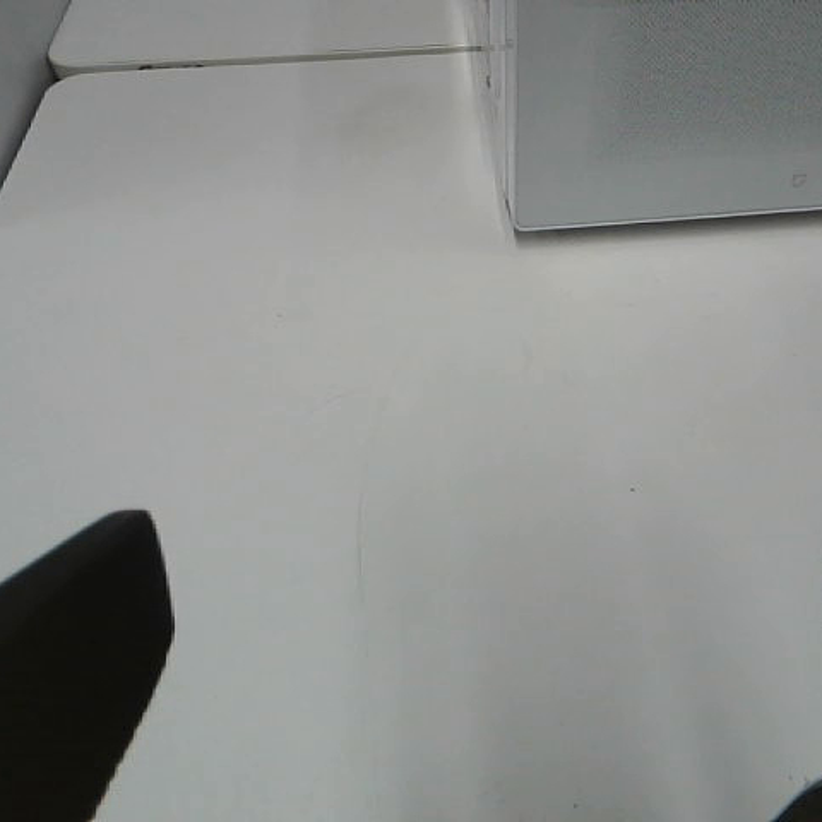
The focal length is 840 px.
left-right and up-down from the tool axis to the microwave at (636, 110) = 7.9 centimetres right, then 4.2 centimetres up.
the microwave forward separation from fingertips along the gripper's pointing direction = 38.5 centimetres.
